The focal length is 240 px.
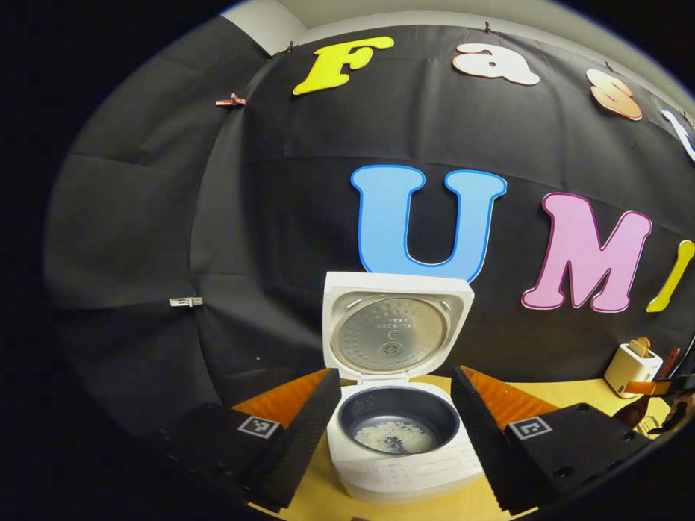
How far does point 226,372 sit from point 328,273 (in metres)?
0.626

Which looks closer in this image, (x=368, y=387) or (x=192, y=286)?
(x=368, y=387)

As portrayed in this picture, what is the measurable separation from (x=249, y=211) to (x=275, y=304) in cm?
33.0

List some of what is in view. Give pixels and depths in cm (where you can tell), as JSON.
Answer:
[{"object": "toaster", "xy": [633, 366]}, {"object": "rice cooker", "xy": [405, 467]}, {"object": "spoon", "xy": [633, 412]}, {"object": "lid", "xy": [394, 329], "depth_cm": 37.9}]

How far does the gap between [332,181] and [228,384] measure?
2.567 feet

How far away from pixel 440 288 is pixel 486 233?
208mm

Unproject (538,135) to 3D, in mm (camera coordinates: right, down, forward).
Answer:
(397, -325, 329)

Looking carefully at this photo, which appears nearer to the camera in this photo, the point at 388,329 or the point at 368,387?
the point at 388,329

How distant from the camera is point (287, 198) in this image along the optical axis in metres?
0.614

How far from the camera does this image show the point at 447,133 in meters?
0.423

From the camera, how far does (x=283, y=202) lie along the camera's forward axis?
0.621m

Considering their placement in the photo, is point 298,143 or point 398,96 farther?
point 298,143

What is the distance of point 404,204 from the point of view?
0.490 metres

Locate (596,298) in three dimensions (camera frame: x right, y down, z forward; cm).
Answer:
(58.4, 10.8, 33.0)

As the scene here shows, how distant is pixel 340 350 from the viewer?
39.1cm

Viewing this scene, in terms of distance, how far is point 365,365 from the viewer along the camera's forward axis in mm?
419

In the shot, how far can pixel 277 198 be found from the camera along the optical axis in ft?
2.059

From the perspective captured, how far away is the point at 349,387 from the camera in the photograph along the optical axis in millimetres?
412
